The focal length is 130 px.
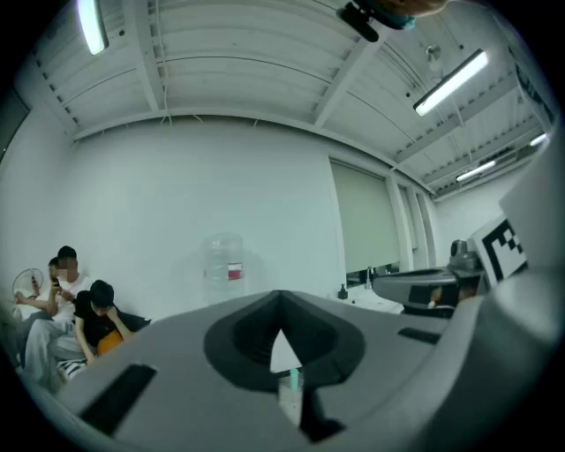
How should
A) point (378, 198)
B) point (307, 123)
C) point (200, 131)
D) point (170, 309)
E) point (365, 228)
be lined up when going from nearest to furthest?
point (170, 309), point (200, 131), point (307, 123), point (365, 228), point (378, 198)

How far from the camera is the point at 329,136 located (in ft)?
5.085

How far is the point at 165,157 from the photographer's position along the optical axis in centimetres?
98.6

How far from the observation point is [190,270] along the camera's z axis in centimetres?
87.4

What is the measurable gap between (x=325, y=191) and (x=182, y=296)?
1667 mm

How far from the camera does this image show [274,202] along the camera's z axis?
120.2 centimetres

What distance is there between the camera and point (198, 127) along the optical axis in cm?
115.8

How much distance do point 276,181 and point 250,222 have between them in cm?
49.1

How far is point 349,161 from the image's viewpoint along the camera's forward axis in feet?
6.125

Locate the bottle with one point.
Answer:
[225, 260]

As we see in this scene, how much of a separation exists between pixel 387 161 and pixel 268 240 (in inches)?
100.53

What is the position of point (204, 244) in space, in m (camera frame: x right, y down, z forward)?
(-0.479, 0.112, 0.747)

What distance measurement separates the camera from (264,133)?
1.380 meters

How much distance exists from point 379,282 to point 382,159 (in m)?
2.700

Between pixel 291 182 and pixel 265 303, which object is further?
pixel 291 182

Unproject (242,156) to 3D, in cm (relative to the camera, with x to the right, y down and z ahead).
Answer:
(-40.3, -69.6, 122.2)

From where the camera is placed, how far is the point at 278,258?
1092mm

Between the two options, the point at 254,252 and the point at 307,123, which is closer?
the point at 254,252
